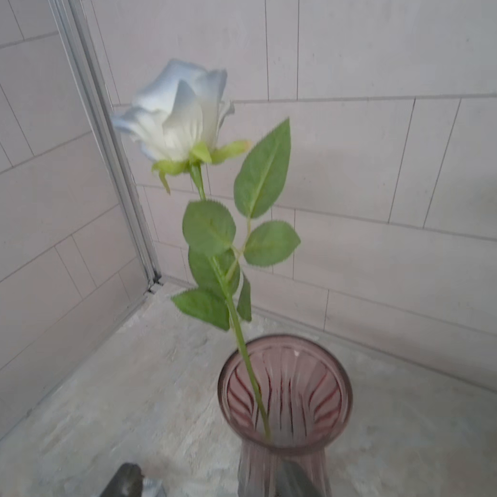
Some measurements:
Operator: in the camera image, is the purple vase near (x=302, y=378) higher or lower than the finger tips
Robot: higher
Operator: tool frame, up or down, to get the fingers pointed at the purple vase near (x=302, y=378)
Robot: down
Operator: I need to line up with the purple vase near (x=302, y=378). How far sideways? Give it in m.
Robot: right 0.08 m
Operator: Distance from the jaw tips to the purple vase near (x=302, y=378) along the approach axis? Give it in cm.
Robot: approx. 15 cm
